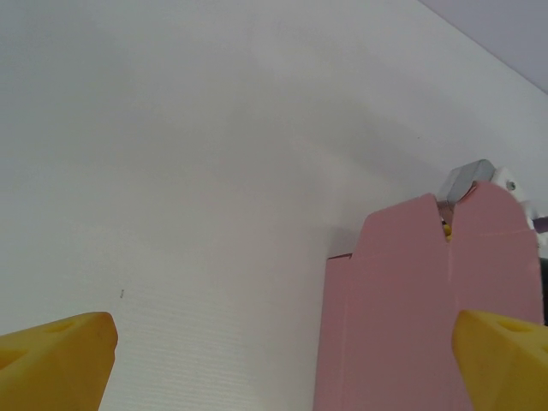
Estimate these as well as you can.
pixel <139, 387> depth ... 9 inches
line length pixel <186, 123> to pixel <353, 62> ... 9 inches
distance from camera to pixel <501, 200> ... 7 inches
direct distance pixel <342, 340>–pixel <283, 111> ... 8 inches
